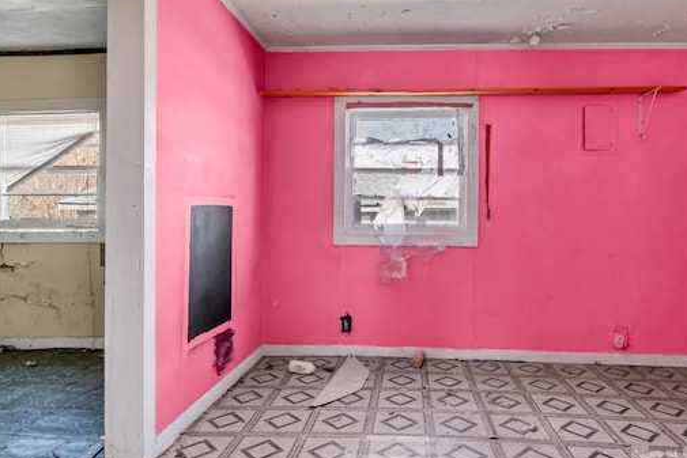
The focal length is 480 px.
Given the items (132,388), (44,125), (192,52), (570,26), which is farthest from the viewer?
(44,125)

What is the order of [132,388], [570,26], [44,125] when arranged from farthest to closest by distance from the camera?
[44,125], [570,26], [132,388]

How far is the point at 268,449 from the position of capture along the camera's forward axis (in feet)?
7.40

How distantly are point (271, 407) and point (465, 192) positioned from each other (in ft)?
6.92

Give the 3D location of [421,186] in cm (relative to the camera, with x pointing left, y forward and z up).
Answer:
(-60, 378, 33)

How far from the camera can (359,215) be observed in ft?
12.6

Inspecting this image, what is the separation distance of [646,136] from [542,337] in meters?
1.68

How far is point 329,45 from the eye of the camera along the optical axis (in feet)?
12.4

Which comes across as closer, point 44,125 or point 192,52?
point 192,52

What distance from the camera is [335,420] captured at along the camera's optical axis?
2.58 meters

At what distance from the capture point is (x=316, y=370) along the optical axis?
3466mm

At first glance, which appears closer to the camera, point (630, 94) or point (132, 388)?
point (132, 388)

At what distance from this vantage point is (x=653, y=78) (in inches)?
145

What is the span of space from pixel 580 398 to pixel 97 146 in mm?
3977

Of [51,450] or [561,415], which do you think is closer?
[51,450]

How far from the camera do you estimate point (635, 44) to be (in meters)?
3.64

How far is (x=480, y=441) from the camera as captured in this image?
7.71 ft

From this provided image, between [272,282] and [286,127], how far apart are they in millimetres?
1239

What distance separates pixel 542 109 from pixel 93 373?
3765mm

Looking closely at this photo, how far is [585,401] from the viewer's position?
9.46ft

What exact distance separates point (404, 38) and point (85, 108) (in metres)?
2.60

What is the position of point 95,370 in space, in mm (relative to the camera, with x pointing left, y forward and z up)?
(1743, 3372, -996)

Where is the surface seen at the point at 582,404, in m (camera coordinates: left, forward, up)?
(-1.40, 2.84, -1.02)
